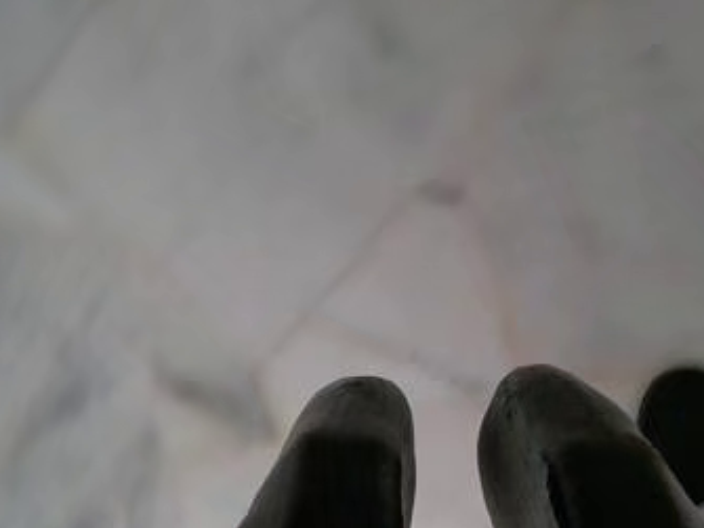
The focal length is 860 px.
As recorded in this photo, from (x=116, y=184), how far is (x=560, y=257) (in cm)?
40.9

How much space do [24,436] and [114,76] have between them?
0.344 metres

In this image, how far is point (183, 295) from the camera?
2.463 feet

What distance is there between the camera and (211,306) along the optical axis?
2.425 feet

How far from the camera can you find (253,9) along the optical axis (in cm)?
80.2

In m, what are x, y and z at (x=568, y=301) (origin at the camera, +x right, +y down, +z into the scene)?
(0.163, 0.029, 0.636)

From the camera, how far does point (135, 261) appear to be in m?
0.776

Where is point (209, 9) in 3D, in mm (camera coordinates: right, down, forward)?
(-129, -230, 815)

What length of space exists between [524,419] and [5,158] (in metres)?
0.841

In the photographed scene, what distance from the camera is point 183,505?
728mm

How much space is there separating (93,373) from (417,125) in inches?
14.20

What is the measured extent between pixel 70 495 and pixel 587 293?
490 millimetres

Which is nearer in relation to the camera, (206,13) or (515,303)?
(515,303)

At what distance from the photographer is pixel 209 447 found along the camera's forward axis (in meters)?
0.723

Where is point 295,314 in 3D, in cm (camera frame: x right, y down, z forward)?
(-4.5, 4.3, 70.8)

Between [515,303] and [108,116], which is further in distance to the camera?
[108,116]

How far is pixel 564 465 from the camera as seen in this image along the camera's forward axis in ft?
0.233

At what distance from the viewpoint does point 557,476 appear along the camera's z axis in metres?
0.070

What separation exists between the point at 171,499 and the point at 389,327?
0.810ft

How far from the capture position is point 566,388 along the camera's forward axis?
88 millimetres
